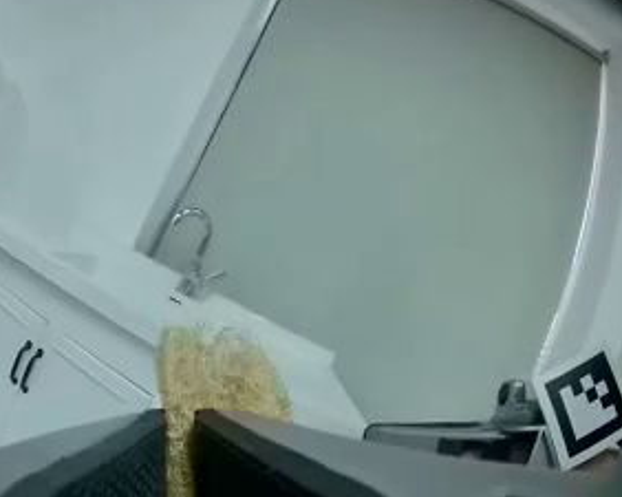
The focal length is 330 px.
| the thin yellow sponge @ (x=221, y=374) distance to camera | 12 cm |
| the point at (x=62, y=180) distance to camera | 107 cm |
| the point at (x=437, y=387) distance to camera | 120 cm |
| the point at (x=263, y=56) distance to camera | 133 cm |
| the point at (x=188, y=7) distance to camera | 118 cm |
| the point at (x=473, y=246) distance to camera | 126 cm |
